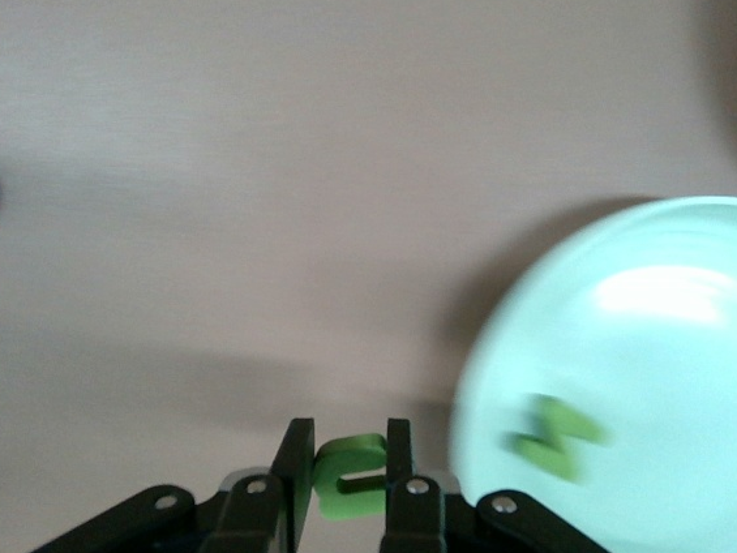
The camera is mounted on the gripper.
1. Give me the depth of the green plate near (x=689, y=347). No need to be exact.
around 8in
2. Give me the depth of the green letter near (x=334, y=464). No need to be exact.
around 6in
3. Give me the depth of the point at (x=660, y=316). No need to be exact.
around 8in
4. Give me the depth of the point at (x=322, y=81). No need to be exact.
around 7in
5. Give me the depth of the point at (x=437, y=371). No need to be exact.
around 8in
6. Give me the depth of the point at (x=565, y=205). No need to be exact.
around 8in
